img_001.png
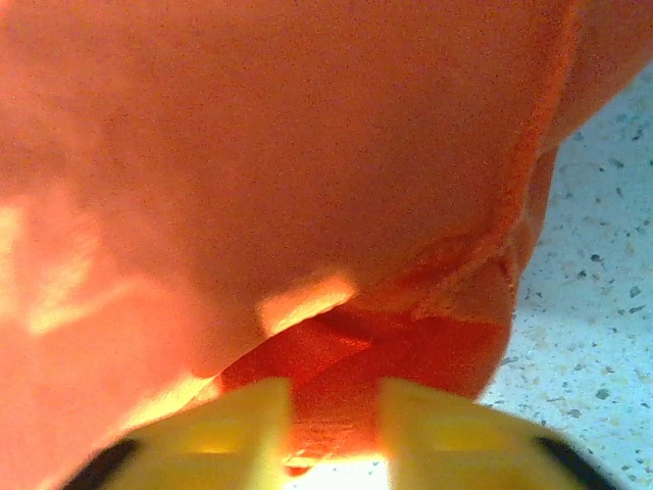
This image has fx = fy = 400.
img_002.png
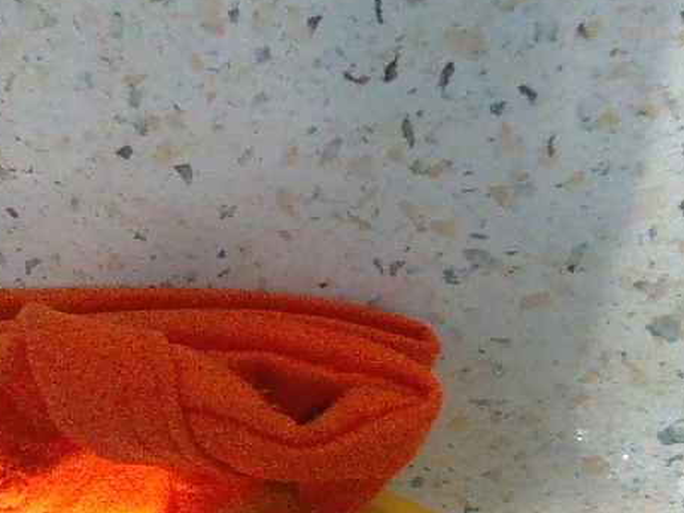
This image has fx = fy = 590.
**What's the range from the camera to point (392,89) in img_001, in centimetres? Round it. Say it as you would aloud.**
nine centimetres

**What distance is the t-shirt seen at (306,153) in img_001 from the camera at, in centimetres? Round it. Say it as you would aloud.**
ten centimetres

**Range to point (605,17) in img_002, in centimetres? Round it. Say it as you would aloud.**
seven centimetres

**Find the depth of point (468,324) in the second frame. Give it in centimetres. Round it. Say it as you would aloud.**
eight centimetres

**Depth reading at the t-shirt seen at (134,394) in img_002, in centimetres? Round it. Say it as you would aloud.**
seven centimetres

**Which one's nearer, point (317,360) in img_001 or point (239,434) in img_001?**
point (239,434) in img_001

